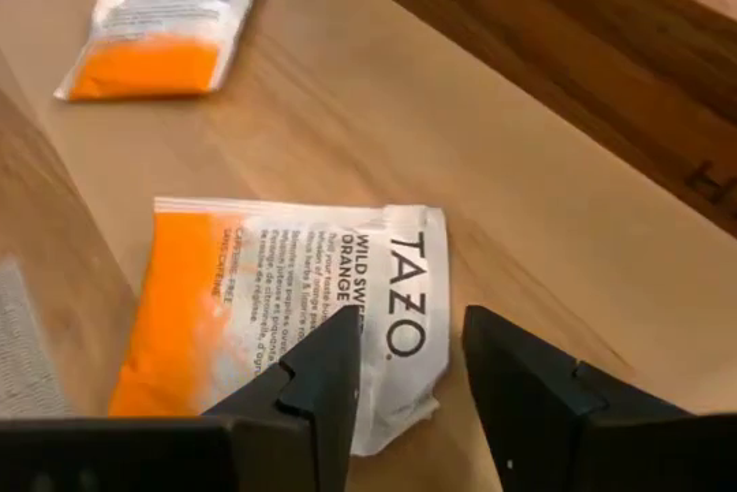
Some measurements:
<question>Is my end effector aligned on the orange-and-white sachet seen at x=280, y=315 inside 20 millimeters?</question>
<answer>nope</answer>
